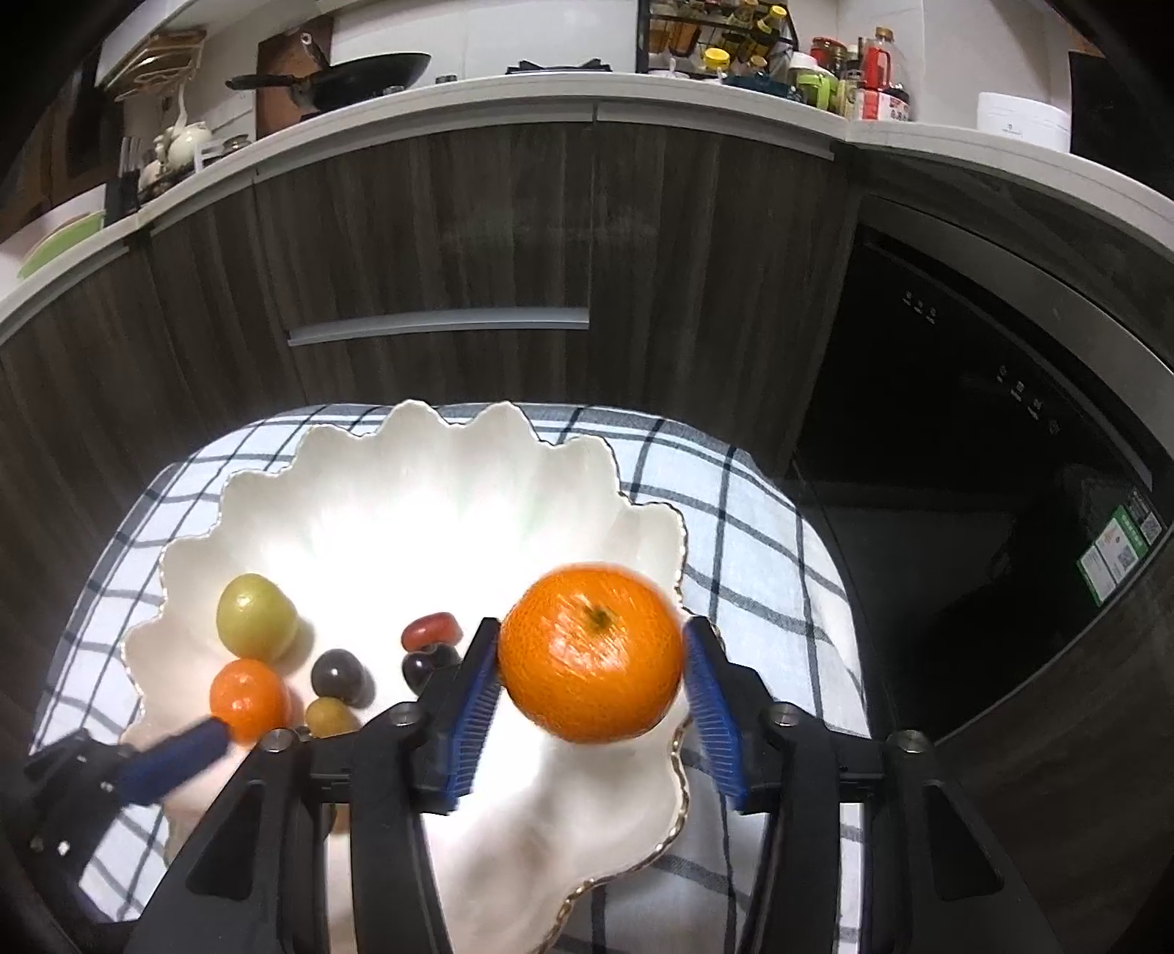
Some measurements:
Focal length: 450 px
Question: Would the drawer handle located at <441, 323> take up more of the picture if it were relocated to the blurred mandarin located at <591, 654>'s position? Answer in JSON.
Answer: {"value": "yes"}

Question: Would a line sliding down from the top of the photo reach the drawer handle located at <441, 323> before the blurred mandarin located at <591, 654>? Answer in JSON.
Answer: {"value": "yes"}

